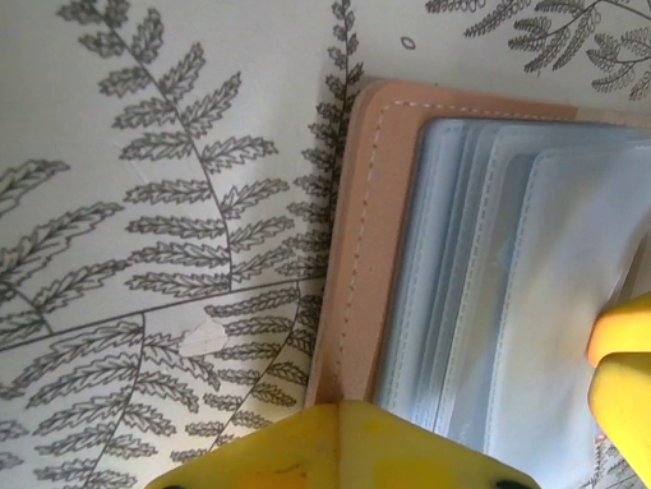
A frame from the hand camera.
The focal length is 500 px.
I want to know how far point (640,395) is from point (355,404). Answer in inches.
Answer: 2.3
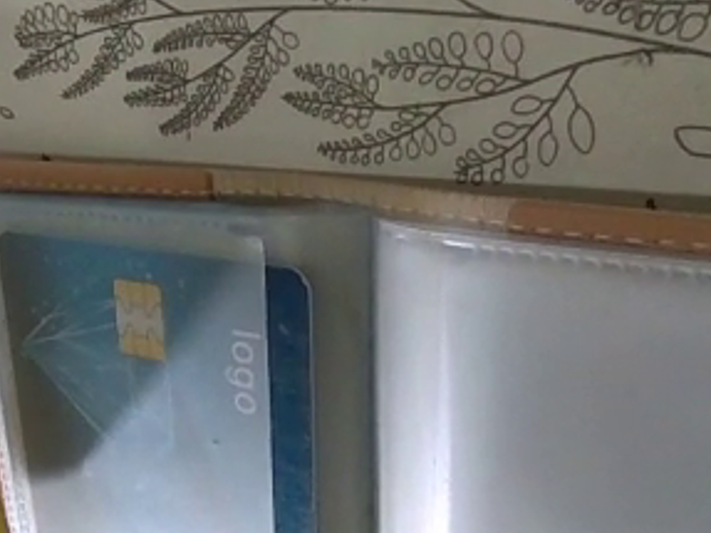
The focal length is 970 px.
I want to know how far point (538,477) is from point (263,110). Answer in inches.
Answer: 2.3
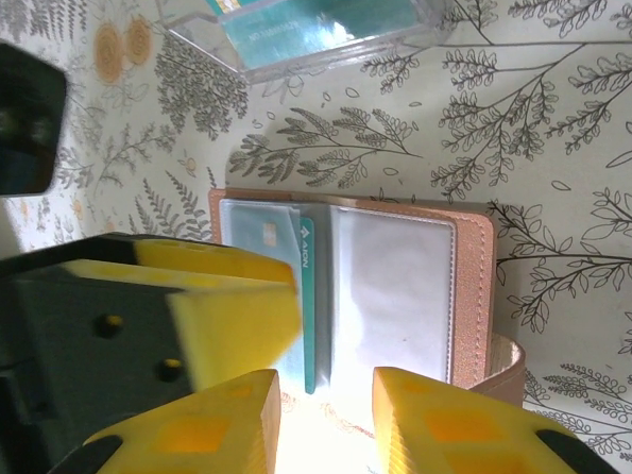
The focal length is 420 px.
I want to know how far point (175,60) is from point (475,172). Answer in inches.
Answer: 7.3
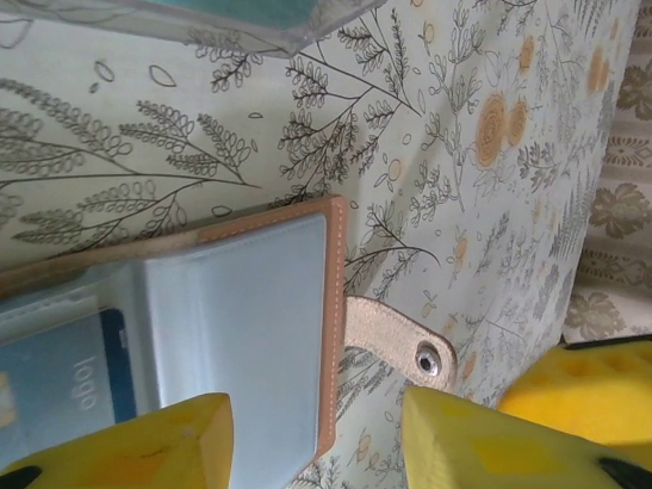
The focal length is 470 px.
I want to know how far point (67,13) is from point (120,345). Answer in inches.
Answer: 2.6
